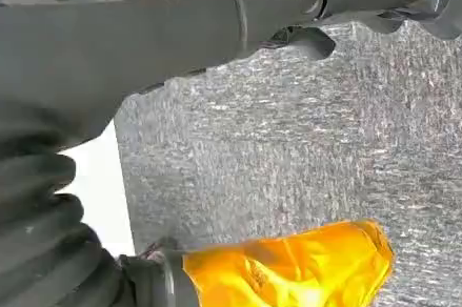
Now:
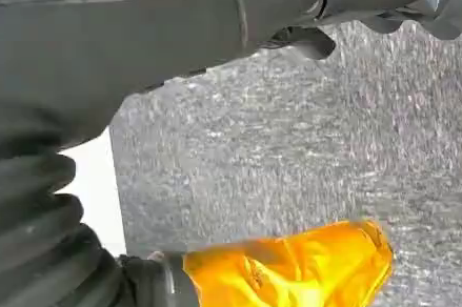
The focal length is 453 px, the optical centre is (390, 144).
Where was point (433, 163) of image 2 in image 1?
[445, 142]
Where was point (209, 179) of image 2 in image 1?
[214, 152]
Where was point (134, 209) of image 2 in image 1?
[137, 181]
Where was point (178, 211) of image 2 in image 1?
[182, 184]
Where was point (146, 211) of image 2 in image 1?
[150, 183]
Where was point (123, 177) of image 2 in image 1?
[125, 148]
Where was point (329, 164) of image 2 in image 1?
[338, 140]
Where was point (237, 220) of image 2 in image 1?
[242, 194]
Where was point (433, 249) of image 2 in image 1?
[443, 228]
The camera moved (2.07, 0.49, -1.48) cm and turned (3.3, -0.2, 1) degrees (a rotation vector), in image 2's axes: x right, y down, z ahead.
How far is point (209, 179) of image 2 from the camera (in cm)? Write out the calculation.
Same point in image 1: (214, 152)
Lens distortion: small
With the camera's turn undone = (214, 152) rotated by (-3.3, 0.2, -1) degrees = (216, 181)
Shift in x = 216 - 209 = 7 px, too small to triangulate
Depth by eye ≈ 98.8 cm
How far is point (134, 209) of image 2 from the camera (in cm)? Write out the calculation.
Same point in image 1: (137, 181)
Lens distortion: small
With the camera's turn undone = (137, 181) rotated by (-3.3, 0.2, -1) degrees = (138, 212)
Shift in x = 138 - 134 = 4 px, too small to triangulate
Depth by eye ≈ 118.3 cm
